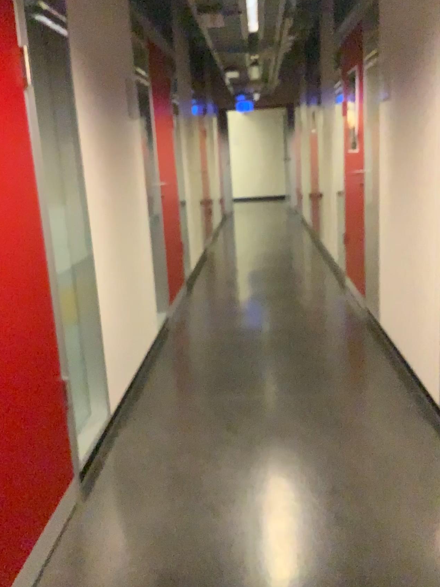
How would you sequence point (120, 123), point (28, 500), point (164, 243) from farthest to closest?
point (164, 243), point (120, 123), point (28, 500)

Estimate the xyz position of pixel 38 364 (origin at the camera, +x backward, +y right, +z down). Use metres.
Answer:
(-1.86, -0.59, 0.23)

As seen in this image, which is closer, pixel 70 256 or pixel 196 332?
pixel 70 256

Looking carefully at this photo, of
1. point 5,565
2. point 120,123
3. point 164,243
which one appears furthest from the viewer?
point 164,243

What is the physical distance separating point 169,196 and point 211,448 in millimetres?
2503

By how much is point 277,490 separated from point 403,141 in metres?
1.81

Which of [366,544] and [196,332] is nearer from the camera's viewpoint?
[366,544]

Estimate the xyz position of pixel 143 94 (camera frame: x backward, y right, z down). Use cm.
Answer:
(-385, -53, -137)

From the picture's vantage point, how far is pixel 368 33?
11.9 ft

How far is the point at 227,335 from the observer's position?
154 inches

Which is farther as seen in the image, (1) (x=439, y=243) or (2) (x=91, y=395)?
(2) (x=91, y=395)

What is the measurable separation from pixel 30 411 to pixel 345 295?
133 inches

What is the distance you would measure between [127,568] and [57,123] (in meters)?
1.63

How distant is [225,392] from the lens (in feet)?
9.90

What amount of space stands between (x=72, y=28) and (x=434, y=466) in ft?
7.63

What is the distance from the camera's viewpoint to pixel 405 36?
268 centimetres

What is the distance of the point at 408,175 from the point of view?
9.10ft

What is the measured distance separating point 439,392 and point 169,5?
3.13 metres

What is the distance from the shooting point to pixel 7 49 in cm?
169

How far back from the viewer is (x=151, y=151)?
4064mm

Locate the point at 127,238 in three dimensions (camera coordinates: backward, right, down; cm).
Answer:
(-313, -51, -31)

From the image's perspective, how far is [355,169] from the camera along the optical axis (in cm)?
436

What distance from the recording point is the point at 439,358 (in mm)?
2453
